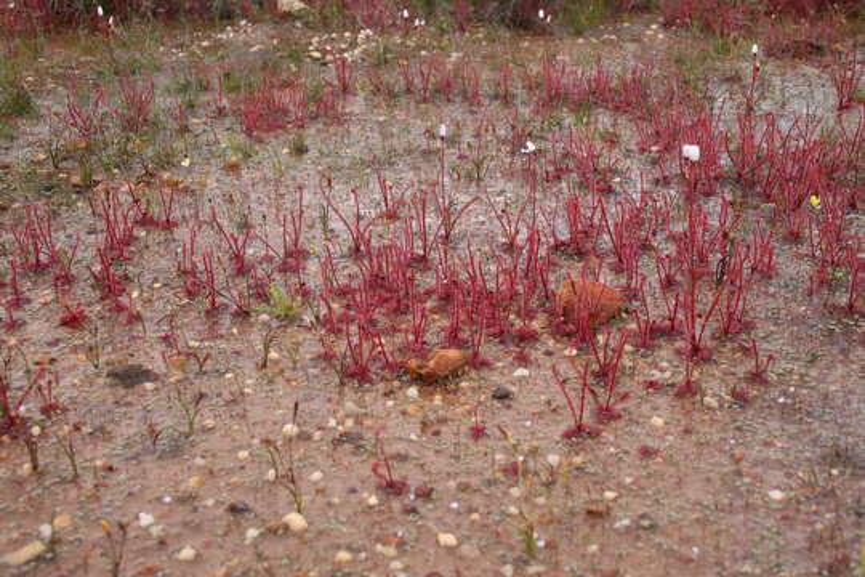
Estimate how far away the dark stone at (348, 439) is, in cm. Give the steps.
Endpoints: (332, 438), (364, 439)
Real size ≈ 14.1 cm
Size in the image = √((364 − 332)² + (439 − 438)²) = 32 px
Focal length ≈ 840 px
Distance = focal length × real size / size in the image = 840 × 14.1 / 32 = 370.1 cm
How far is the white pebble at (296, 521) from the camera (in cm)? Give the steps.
Endpoints: (282, 521), (307, 521)
Real size ≈ 9.6 cm
Size in the image = 307 − 282 = 25 px
Distance = focal length × real size / size in the image = 840 × 9.6 / 25 = 322.6 cm
